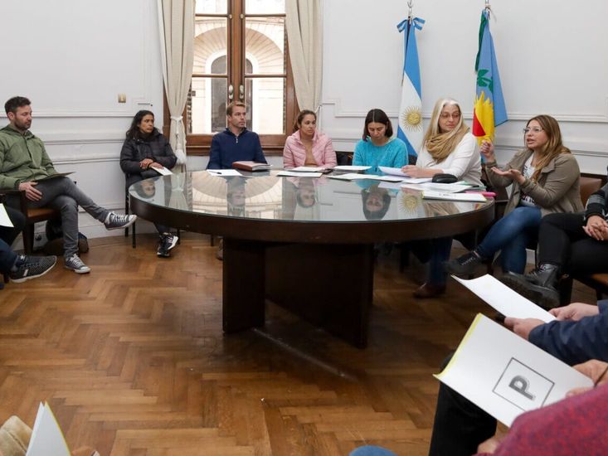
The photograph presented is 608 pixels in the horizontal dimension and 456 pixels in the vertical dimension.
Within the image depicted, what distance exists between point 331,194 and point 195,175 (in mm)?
1088

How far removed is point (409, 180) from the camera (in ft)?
11.6

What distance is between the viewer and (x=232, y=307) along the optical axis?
305 cm

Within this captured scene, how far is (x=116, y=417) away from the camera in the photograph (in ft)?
7.32

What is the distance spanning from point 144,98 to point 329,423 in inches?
161

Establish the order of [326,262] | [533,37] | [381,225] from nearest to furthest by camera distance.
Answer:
[381,225] < [326,262] < [533,37]

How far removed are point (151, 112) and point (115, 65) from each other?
51 cm

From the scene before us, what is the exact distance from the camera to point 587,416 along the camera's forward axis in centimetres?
69

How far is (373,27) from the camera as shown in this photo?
561 centimetres

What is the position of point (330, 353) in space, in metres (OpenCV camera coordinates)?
(0.12, 0.59, 2.88)

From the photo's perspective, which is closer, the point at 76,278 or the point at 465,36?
the point at 76,278

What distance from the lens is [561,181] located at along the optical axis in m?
3.62

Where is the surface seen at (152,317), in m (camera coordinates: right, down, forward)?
(-0.84, 0.50, 3.33)

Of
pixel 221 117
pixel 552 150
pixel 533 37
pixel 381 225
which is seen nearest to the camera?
pixel 381 225

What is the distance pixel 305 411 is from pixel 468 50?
13.1ft

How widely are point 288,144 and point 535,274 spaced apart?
97.7 inches

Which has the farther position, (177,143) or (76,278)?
(177,143)

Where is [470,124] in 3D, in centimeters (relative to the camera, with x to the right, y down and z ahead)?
(146, -90, 537)

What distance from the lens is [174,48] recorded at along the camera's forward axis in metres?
5.46

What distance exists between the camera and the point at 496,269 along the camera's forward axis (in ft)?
14.9

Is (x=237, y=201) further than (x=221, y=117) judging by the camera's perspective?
No

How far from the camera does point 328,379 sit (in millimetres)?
2605

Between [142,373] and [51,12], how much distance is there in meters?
3.64
